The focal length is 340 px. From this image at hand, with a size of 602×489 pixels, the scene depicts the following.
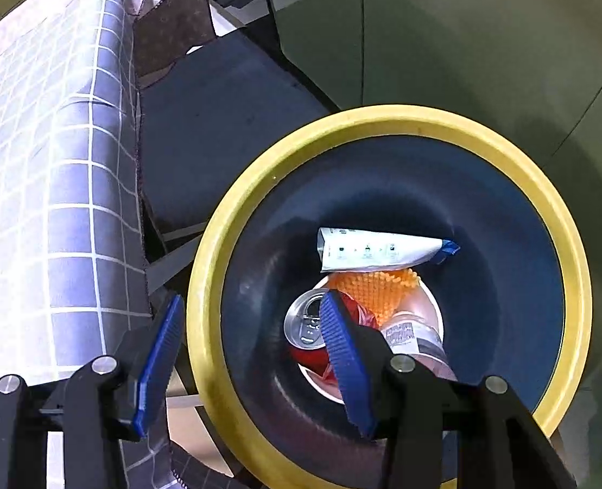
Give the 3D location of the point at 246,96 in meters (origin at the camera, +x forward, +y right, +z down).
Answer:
(1.026, -0.170, -0.490)

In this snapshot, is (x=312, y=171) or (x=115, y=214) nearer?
(x=115, y=214)

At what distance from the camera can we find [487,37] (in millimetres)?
317

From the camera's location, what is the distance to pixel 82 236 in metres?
0.140

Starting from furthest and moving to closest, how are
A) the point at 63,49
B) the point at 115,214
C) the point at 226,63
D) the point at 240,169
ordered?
1. the point at 226,63
2. the point at 240,169
3. the point at 63,49
4. the point at 115,214

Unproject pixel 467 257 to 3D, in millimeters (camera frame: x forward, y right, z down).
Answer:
(249, 136, 12)

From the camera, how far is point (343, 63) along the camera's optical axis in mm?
704

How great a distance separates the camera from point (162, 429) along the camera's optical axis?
15.7 cm

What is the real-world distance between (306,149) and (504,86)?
0.347 m

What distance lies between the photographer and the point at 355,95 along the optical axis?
75.6 cm

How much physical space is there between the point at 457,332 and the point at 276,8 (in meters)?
0.925

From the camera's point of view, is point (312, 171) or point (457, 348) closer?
point (312, 171)

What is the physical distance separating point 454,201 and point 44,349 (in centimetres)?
26.7

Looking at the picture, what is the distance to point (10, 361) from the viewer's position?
0.115 m

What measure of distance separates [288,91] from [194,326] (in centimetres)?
100.9

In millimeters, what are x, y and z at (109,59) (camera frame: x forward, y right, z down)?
(186, -134, -134)

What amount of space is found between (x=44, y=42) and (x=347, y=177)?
310 mm

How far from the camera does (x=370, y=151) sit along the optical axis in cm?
20.8

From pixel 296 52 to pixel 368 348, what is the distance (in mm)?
996

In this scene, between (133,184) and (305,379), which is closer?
(133,184)

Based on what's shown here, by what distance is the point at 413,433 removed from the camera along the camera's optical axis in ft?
0.194

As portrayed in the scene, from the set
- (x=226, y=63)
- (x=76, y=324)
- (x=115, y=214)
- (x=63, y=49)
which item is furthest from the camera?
(x=226, y=63)

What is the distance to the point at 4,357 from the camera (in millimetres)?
116
